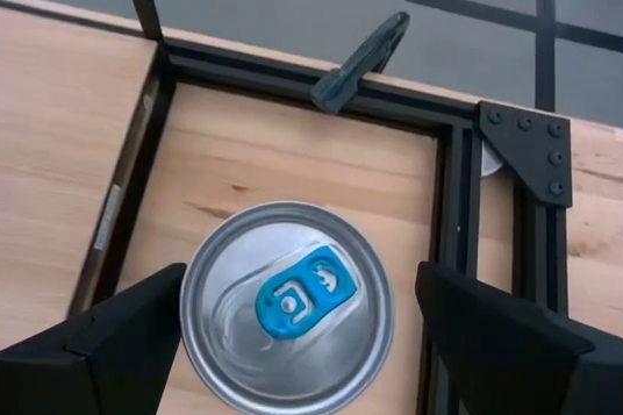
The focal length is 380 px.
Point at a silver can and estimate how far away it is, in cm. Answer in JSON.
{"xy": [286, 308], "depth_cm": 9.3}
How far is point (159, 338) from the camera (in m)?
0.087
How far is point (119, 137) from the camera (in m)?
0.204
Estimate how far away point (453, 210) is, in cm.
24.5
